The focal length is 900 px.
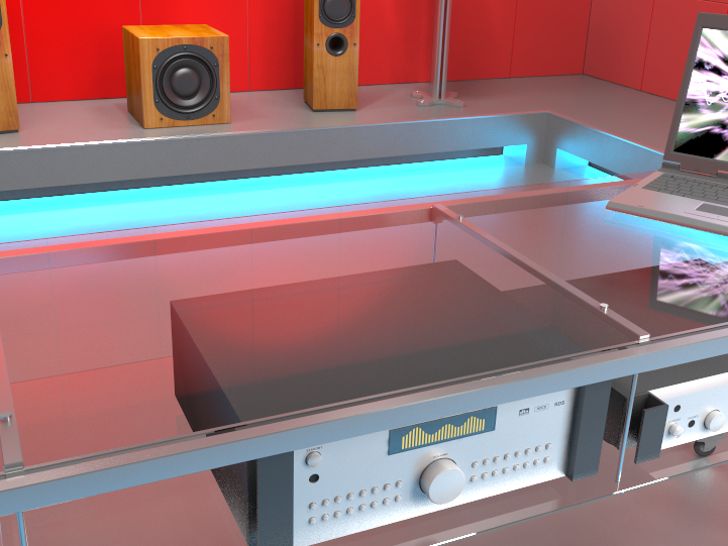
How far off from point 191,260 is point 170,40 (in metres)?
2.56

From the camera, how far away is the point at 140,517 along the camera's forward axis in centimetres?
102

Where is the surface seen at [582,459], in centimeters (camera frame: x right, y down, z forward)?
(26, 22, 107)

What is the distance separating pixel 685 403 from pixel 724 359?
5.0 inches

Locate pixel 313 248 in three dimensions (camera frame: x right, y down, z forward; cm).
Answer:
(-7, -3, 123)

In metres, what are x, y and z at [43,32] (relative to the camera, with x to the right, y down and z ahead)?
(-1.39, -1.04, 3.88)

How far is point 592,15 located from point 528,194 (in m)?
3.88

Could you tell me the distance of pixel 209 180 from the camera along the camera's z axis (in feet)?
12.5

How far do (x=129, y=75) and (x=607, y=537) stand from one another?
2.80 meters

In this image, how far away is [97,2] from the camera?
3923 mm

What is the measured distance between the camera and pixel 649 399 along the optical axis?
44.3 inches

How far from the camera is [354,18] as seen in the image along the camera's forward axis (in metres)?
3.87

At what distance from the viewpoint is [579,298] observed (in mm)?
1100

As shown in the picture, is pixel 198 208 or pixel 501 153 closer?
pixel 198 208

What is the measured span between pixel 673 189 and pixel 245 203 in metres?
2.31

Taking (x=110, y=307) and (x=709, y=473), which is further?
(x=709, y=473)

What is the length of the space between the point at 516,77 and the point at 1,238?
2962mm

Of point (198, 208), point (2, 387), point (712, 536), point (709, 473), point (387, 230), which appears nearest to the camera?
point (2, 387)

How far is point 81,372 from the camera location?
2.92 ft

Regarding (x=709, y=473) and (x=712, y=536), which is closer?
(x=712, y=536)

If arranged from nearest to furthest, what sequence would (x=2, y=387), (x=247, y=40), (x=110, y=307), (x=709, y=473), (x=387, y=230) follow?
(x=2, y=387)
(x=110, y=307)
(x=387, y=230)
(x=709, y=473)
(x=247, y=40)

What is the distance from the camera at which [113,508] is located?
1030mm

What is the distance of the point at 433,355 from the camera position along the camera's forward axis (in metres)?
0.95
